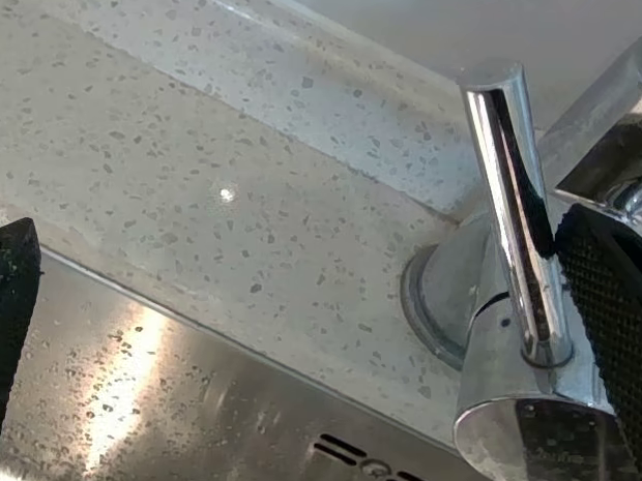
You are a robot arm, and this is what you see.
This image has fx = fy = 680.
<question>When you look at this photo, can you tell me which of the two, point (x=224, y=363) or the lever at (x=514, y=216), is positioned farther away from the camera that took it?</question>
<answer>Point (x=224, y=363)</answer>
<question>point (x=312, y=66) further than 14 cm from cam
Answer yes or no.</question>
<answer>Yes</answer>
<question>In this picture, how far from the camera is point (x=332, y=254)? No need to be exact.</question>
<answer>25 cm</answer>
<question>What's the 3D distance the lever at (x=514, y=216) to point (x=312, y=66)? No need to be exact.</question>
<answer>15 cm</answer>
<question>Could you tell me how far apart point (x=224, y=363) and point (x=73, y=390) really are? No need to be exact.</question>
<answer>9 cm</answer>
<question>Determine whether point (x=273, y=200) is positioned at a distance of less than 50 cm from the camera. Answer yes or no.</question>
<answer>Yes</answer>
<question>depth of point (x=353, y=181)
No need to be exact.</question>
<answer>28 cm</answer>
